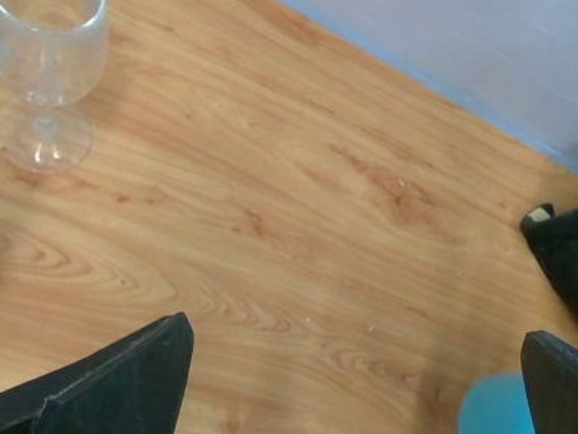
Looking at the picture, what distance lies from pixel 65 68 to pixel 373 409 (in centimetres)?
36.8

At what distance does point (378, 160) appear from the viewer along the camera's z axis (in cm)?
60.4

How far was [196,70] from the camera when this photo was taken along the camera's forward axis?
21.94 inches

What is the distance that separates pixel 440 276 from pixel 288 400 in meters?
0.210

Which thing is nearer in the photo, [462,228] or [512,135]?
[462,228]

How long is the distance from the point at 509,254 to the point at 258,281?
302mm

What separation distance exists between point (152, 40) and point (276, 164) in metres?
0.156

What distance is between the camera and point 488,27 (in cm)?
57.5

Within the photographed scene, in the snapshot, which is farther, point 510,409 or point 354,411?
point 354,411

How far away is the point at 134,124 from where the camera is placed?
51.8cm

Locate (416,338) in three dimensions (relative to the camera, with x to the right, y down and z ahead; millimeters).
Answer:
(126, 120, 553)

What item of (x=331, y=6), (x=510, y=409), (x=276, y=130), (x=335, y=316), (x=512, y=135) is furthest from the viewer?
(x=512, y=135)

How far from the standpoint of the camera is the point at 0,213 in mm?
456

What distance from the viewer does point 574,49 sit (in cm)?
56.6

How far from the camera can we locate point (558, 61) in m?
0.585

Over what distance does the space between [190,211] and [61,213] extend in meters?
0.101

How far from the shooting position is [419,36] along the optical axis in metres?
0.611

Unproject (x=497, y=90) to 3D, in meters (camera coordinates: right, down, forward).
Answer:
(0.238, -0.144, 0.647)

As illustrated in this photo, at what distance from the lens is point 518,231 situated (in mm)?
648

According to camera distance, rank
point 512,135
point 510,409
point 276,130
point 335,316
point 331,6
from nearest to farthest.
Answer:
point 510,409
point 335,316
point 276,130
point 331,6
point 512,135

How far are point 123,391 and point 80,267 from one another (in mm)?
376

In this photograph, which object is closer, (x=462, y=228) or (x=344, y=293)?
(x=344, y=293)

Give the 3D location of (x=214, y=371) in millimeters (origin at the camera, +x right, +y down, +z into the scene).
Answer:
(-60, 127, 473)
